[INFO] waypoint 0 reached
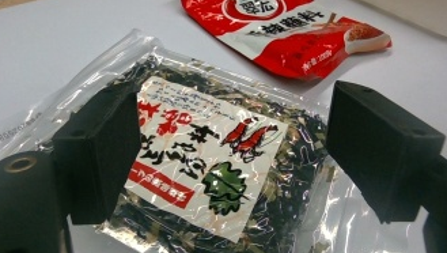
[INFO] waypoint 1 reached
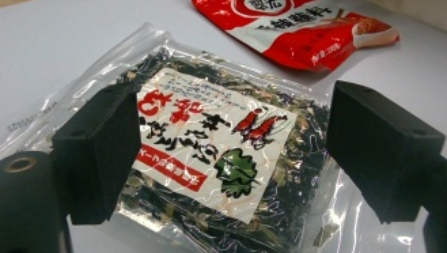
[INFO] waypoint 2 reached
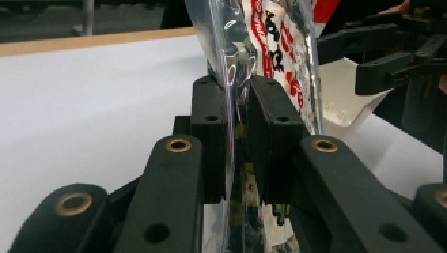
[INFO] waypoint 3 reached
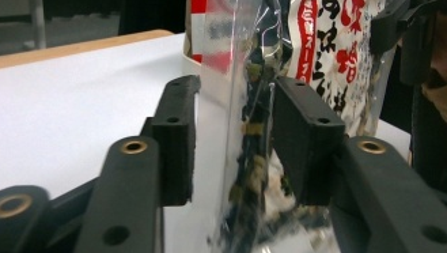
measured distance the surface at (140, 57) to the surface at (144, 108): 16 cm.
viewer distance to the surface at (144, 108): 39 cm.
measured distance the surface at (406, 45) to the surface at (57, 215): 30 cm.
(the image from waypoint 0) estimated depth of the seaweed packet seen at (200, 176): 18 cm.
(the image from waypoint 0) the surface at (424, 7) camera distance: 33 cm.
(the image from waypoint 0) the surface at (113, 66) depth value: 26 cm.
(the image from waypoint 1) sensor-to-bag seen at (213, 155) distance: 19 cm.
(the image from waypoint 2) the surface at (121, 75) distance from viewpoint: 42 cm.
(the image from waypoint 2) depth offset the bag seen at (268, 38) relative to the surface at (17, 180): -11 cm.
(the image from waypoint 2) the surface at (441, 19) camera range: 26 cm.
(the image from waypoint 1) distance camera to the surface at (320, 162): 20 cm.
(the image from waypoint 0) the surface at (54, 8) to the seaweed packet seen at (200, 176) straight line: 30 cm.
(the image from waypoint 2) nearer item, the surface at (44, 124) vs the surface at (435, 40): The surface at (435, 40).
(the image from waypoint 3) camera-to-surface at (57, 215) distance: 6 cm.
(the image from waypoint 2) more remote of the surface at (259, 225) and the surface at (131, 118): The surface at (131, 118).
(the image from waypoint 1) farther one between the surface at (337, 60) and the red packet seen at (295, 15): The red packet seen at (295, 15).
